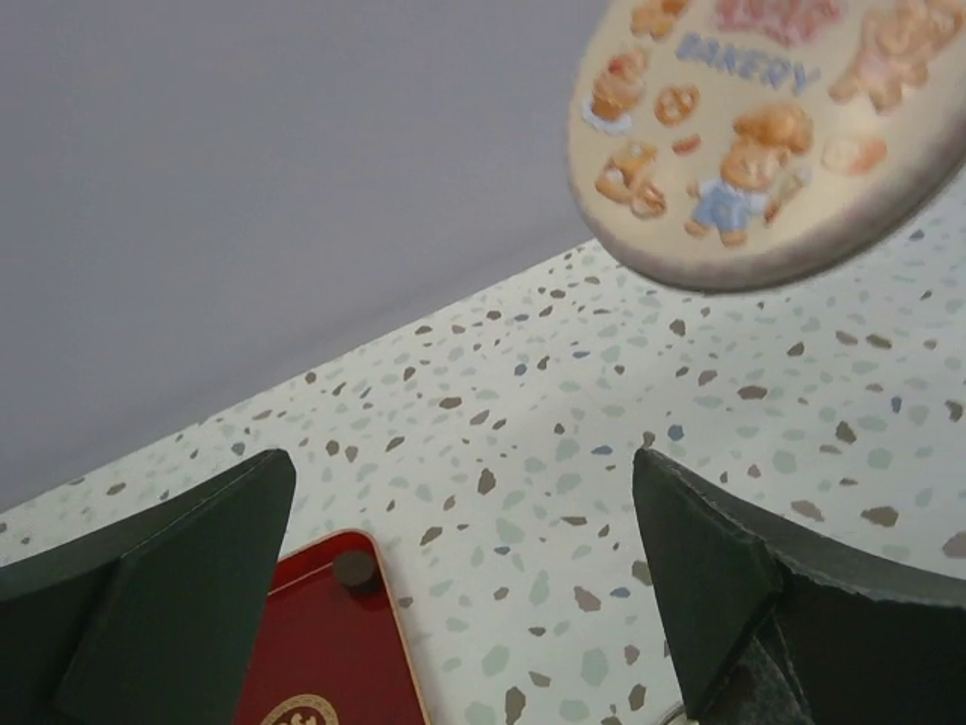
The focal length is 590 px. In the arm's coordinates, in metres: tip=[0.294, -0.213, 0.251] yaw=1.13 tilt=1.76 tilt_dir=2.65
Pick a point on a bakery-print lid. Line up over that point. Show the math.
Bakery-print lid: at (752, 139)
Spot straight below the gripper: below the image
Error right in the image ~ 0.098 m
Error up in the image ~ 0.076 m
Image right, in the arm's axes = (cos(yaw), sin(yaw)) = (cos(1.13), sin(1.13)) = (0.427, 0.904)
Image up, in the arm's axes = (-sin(yaw), cos(yaw)) = (-0.904, 0.427)
Move = error right * image right + error up * image up = 0.098 * (0.427, 0.904) + 0.076 * (-0.904, 0.427) = (-0.027, 0.121) m
Goal = tip + move = (0.294, -0.213) + (-0.027, 0.121) = (0.267, -0.092) m
Length of the move = sqrt((-0.027)**2 + 0.121**2) = 0.124 m
Already lined up (within 0.02 m)? 0.124 >= 0.02, so no
